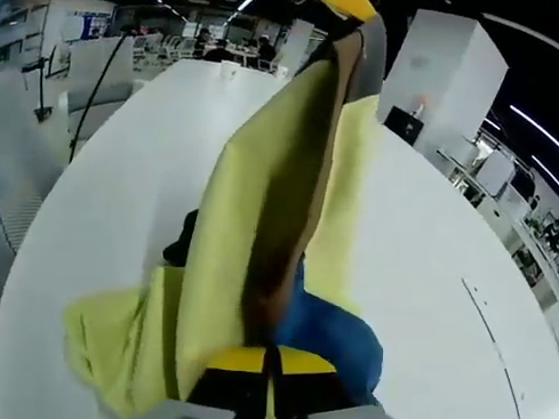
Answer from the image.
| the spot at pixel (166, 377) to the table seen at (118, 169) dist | 23cm |
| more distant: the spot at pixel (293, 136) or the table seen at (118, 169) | the table seen at (118, 169) |
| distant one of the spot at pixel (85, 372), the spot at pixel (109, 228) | the spot at pixel (109, 228) |
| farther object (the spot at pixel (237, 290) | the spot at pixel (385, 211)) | the spot at pixel (385, 211) |
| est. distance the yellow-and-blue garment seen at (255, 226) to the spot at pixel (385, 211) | 30cm |
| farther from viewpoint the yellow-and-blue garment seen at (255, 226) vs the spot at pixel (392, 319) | the spot at pixel (392, 319) |
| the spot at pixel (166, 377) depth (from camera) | 9cm |
